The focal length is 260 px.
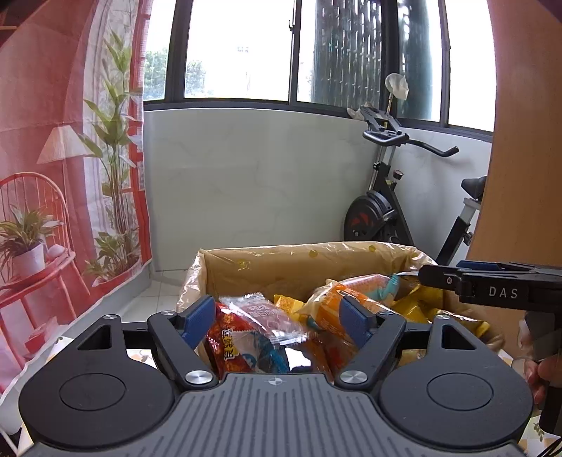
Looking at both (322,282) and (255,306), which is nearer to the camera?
(255,306)

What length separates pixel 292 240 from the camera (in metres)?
1.753

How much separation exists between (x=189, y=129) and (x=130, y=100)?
0.422 m

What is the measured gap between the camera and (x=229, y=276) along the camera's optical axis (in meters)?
0.304

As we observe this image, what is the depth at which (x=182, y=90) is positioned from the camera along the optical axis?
1329mm

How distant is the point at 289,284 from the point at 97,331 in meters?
0.256

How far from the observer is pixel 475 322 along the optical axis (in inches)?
7.43

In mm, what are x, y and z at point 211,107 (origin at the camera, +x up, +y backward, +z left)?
(778, -1393, 389)

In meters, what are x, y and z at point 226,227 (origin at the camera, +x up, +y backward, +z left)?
(0.059, -1.592, 0.310)

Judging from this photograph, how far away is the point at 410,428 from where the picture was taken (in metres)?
0.039

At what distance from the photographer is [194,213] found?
1.499m

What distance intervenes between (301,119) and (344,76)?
552 mm

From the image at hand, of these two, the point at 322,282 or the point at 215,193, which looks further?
the point at 215,193

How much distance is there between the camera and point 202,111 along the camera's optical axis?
130.2 cm

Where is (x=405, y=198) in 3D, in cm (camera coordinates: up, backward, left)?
(24.0, -146.8, -79.7)

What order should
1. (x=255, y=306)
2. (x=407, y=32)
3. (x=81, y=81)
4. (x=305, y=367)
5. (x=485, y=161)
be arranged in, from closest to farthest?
(x=305, y=367), (x=255, y=306), (x=81, y=81), (x=485, y=161), (x=407, y=32)

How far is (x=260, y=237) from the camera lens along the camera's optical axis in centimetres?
168.0

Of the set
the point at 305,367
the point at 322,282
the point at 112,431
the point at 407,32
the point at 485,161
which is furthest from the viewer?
the point at 407,32

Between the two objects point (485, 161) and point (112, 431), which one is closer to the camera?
point (112, 431)

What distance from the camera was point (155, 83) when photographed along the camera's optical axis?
50.19 inches

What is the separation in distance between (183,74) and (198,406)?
169.8 centimetres

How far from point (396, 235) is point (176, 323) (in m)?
1.329

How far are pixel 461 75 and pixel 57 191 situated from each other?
2011mm
